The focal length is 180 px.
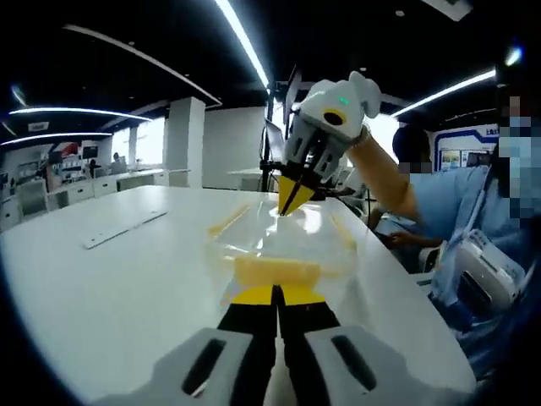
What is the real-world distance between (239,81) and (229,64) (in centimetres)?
84.1

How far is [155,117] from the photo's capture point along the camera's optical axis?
441.8cm

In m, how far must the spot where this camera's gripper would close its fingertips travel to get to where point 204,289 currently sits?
0.125

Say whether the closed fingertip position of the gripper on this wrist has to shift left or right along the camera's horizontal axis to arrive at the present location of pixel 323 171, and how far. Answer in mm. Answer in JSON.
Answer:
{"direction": "right", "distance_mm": 67}

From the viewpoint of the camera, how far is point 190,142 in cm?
407.6

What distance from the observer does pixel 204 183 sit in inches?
209.08

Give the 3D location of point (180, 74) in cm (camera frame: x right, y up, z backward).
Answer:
(-186.6, 250.7, -247.7)

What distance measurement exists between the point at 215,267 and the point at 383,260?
0.938 feet

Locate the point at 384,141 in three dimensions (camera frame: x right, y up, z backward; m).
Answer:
(3.087, 1.716, -4.179)

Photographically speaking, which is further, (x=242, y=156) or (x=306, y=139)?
(x=242, y=156)

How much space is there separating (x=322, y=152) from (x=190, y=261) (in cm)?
25.5

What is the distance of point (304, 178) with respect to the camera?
0.745 feet

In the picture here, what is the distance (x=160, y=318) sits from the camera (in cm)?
12.8

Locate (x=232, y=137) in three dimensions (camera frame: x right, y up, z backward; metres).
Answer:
(-1.296, 1.943, -5.015)

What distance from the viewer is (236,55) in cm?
240.1

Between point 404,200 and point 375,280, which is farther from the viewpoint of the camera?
point 404,200

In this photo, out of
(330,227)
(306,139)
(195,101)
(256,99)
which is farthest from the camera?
(256,99)

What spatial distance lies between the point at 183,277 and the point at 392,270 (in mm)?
323

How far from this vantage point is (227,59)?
2514 millimetres

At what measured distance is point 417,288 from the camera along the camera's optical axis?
0.176m

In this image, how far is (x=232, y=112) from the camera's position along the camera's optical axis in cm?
490.1

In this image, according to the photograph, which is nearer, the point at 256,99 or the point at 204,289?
the point at 204,289

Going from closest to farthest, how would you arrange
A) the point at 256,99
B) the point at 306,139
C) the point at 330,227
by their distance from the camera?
the point at 306,139 < the point at 330,227 < the point at 256,99

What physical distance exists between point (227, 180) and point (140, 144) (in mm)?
3657

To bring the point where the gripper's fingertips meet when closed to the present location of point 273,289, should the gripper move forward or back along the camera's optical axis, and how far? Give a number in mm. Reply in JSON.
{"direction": "back", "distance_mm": 20}

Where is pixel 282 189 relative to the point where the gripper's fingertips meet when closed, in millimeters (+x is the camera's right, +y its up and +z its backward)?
(12, 66, -105)

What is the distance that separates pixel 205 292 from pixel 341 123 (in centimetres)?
26.0
